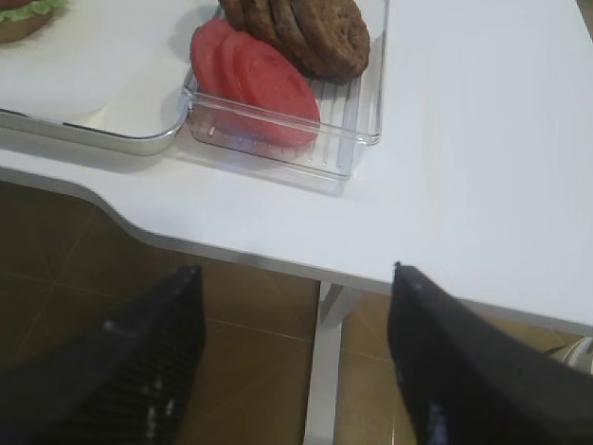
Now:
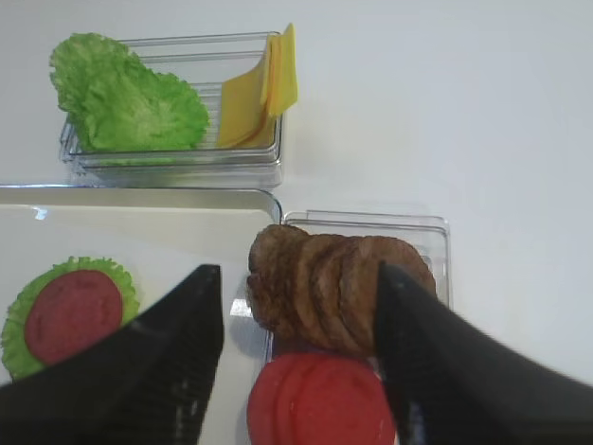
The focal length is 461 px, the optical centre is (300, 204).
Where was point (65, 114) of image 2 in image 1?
out of view
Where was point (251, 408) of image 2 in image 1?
[195, 44]
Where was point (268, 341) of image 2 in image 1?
hidden
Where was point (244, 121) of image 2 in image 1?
out of view
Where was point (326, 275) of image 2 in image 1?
out of view
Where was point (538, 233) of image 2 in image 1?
[450, 48]
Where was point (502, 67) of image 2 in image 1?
out of view
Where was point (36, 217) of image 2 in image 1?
out of view
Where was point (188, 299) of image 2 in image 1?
on the gripper
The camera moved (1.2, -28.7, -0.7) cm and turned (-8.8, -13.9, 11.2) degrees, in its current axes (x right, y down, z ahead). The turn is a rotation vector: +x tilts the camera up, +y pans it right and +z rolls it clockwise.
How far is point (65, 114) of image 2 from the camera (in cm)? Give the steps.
Same point in image 1: out of view, so can't triangulate
Depth ≈ 52.3 cm
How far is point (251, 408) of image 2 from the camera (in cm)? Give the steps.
Same point in image 1: (195, 44)
Lens distortion: small
Corrected for the turn = (195, 44) rotated by (8.8, 13.9, -11.2) degrees = (268, -19)
Shift in y = -19 − 408 = -427 px
Pixels from centre = -19 − 204 = -223 px
Depth = (focal length × move down − pixels from centre × move ahead) / shift = (461 × (-28.7) − (-223) × (-0.7)) / (-427) = (-13230.7 − 156.1) / (-427) = -13386.8 / (-427) = 31.4 cm
